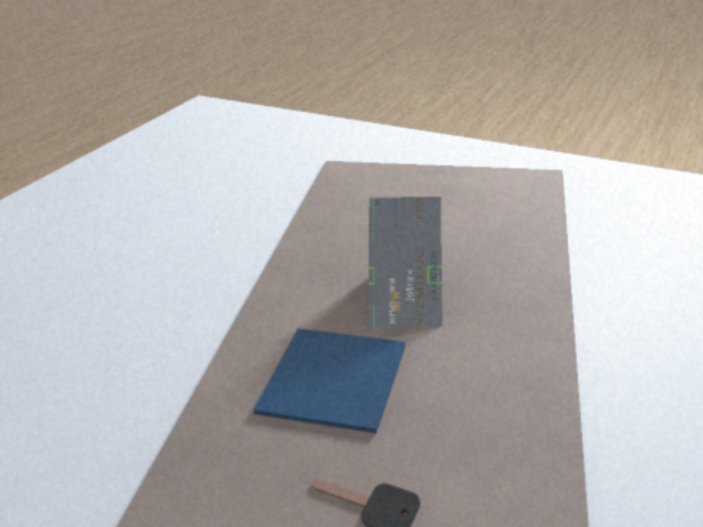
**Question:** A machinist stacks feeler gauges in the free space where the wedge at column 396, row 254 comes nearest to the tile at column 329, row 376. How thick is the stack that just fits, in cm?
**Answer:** 1.4 cm

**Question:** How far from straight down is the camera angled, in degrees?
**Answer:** 56°

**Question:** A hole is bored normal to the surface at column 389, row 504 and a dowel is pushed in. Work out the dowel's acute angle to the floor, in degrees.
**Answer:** 90°

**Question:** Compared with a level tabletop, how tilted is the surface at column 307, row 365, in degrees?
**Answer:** 0°

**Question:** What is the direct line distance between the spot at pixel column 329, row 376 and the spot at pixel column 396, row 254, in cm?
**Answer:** 9.8 cm

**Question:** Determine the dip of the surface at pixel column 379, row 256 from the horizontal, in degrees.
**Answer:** 46°

